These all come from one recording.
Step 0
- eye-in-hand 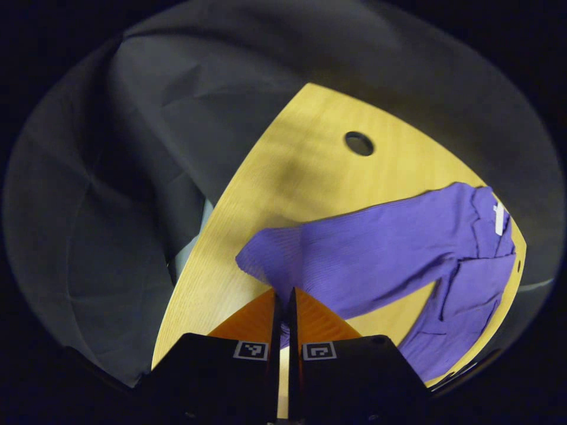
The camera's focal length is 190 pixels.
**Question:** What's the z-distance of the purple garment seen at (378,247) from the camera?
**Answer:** 22.3 cm

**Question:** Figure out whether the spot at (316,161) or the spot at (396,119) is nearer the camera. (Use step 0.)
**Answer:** the spot at (316,161)

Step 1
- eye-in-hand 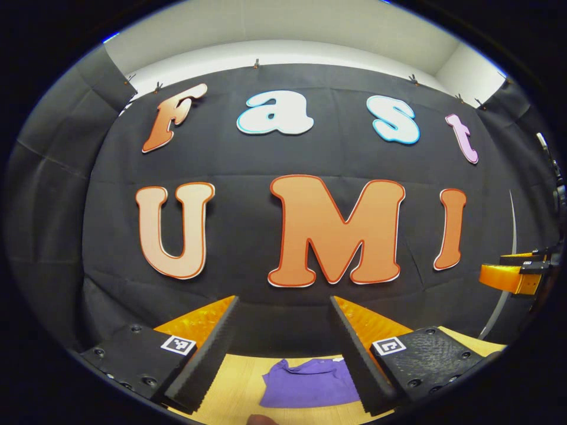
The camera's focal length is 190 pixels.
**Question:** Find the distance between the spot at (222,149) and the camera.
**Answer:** 44.6 cm

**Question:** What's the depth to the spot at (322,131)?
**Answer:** 43.4 cm

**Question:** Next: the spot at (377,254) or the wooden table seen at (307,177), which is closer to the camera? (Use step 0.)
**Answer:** the spot at (377,254)

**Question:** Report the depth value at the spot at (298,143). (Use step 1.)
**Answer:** 43.4 cm

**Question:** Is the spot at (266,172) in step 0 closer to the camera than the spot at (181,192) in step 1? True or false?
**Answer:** true

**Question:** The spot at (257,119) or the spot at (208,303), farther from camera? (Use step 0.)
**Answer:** the spot at (257,119)

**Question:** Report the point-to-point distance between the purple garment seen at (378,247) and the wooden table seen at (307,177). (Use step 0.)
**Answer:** 14.8 cm

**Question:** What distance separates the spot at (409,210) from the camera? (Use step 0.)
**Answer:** 24.4 cm

